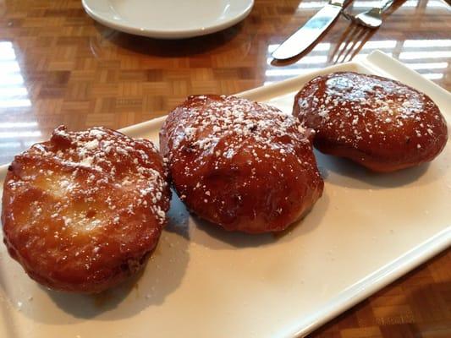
Q1. Hey, how wide's the fried donut at 241,163, in centimeters?
A1. 8.7 cm.

